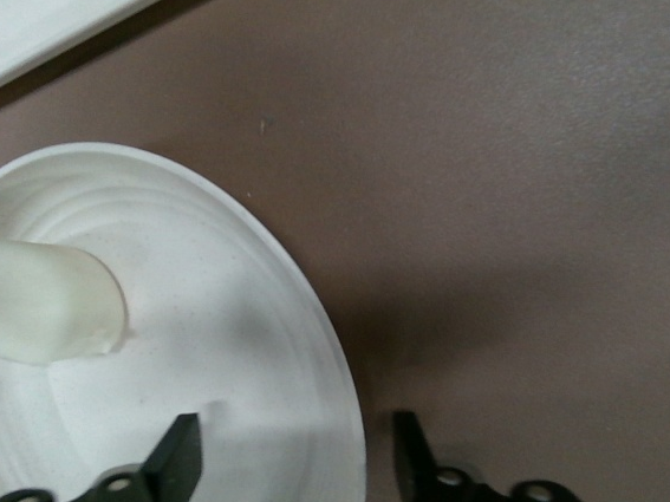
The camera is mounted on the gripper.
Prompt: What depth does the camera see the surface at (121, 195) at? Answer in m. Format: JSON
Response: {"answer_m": 0.167}

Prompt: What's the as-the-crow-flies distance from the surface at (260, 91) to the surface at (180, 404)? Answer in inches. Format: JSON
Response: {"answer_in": 4.8}

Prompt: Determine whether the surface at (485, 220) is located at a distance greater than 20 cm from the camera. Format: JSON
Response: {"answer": false}

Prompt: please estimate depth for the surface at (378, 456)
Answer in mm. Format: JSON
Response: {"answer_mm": 157}

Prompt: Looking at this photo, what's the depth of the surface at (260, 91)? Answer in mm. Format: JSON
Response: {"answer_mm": 157}

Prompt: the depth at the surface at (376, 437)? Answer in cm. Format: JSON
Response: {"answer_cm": 15.7}

